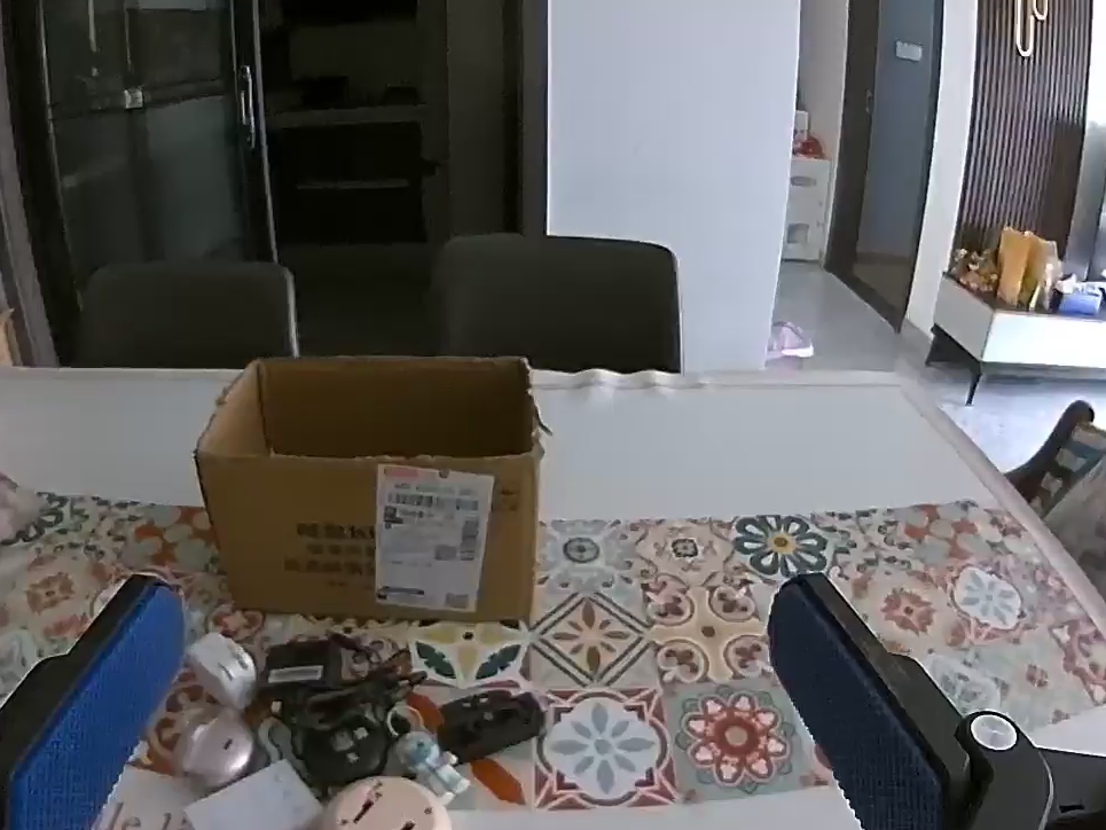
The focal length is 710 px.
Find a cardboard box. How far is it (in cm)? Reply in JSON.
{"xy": [360, 486], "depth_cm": 45.9}
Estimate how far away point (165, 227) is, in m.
1.828
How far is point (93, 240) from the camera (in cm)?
184.7
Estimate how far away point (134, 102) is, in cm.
165.6
